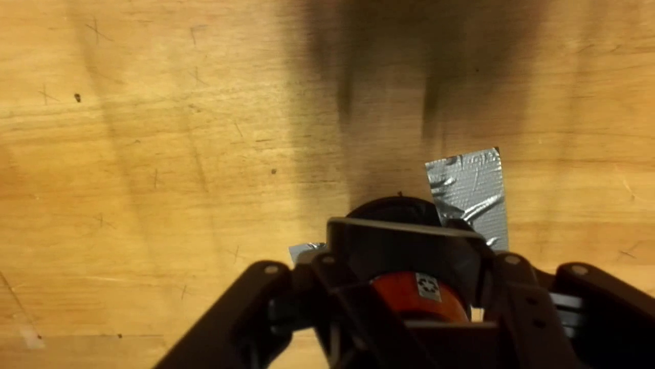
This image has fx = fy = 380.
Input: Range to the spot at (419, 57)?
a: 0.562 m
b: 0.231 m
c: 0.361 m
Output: b
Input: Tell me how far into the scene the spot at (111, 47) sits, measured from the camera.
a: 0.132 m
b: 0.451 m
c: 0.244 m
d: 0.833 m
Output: c
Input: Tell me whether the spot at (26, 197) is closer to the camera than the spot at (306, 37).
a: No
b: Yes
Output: a
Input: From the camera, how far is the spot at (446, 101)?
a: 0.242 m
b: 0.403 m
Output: a
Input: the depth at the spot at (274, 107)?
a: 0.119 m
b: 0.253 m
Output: b
